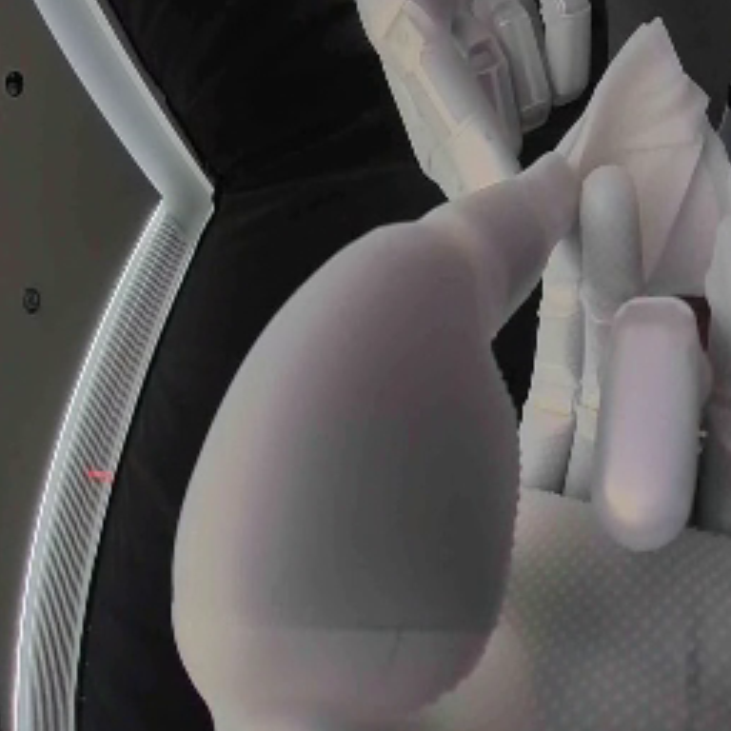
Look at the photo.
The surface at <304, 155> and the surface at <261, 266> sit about 312 mm from each other.
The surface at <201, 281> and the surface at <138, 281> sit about 218 mm from each other.
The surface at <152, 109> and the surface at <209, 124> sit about 221 mm from each other.
